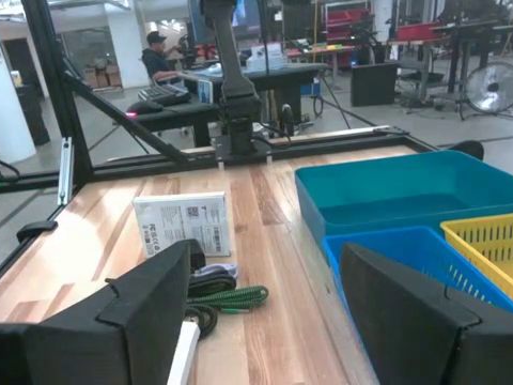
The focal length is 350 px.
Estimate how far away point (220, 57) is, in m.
0.758
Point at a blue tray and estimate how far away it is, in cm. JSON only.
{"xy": [414, 245], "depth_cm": 36.0}
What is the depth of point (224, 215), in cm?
43.7
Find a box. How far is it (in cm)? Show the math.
Location: (187, 215)
Endpoints: (140, 229), (227, 223)
Size in pixels = √((227 − 140)² + (229 − 223)²) = 87 px
Real size ≈ 11.5 cm
Depth = focal length × real size / size in pixels = 350 × 11.5 / 87 = 46.3 cm
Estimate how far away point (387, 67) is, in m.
3.899
